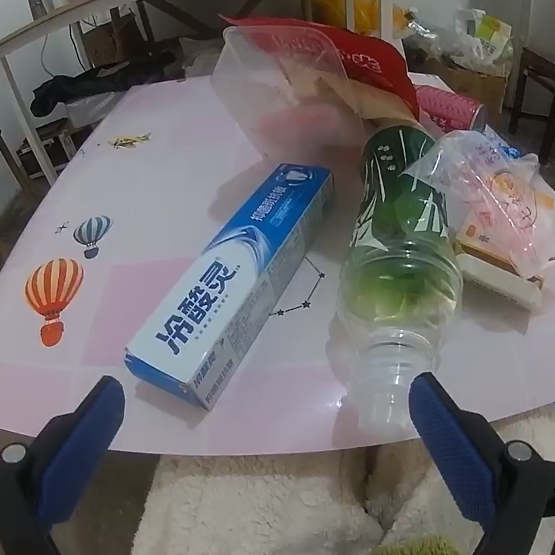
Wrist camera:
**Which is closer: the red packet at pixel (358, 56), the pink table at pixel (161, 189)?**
red packet

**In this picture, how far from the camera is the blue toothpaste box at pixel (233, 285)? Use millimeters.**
206

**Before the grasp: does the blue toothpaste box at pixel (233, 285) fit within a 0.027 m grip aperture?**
No.

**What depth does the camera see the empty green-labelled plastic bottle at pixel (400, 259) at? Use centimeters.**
18.4

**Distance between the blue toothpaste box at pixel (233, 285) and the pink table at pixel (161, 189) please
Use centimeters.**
24.7

